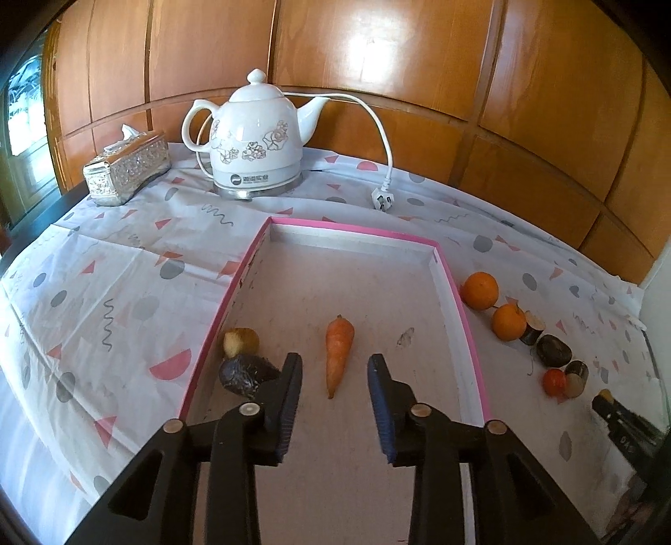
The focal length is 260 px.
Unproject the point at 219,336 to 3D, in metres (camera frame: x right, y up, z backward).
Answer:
(-0.080, -0.031, -0.168)

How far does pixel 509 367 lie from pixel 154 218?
1.581ft

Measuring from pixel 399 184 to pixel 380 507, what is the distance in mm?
453

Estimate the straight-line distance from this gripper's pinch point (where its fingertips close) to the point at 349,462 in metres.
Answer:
0.07

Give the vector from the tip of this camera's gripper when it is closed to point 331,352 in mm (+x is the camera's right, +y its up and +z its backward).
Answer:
(-1, -7, -44)

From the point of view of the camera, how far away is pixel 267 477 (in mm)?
122

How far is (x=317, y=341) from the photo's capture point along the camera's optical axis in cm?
19.6

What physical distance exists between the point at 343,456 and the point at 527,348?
0.23 metres

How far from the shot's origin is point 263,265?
247mm

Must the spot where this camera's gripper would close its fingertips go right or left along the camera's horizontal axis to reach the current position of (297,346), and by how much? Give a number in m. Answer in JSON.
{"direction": "left", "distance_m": 0.026}

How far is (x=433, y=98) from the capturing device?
328mm

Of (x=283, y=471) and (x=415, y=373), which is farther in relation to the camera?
(x=415, y=373)

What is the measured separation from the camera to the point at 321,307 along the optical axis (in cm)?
22.0

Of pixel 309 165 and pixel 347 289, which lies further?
pixel 309 165

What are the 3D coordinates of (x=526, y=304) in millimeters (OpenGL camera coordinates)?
(259, -16, -274)

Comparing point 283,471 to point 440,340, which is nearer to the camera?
point 283,471

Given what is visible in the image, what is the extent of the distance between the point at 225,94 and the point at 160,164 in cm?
20.2

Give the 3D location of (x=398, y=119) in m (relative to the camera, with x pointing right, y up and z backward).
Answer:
(0.117, 0.309, -0.374)

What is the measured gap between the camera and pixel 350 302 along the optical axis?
0.23m

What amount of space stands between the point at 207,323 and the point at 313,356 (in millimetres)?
94

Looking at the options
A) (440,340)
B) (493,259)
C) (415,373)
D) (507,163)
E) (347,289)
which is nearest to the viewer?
(415,373)

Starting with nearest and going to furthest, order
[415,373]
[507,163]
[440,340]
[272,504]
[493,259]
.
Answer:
[272,504]
[415,373]
[440,340]
[493,259]
[507,163]

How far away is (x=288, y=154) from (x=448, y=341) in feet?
1.05

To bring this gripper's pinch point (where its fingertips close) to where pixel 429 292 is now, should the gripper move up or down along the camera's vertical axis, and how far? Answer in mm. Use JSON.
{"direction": "up", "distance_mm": 35}

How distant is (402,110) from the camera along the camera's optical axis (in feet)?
1.19

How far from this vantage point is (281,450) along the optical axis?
6.4cm

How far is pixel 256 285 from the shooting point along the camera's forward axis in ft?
0.75
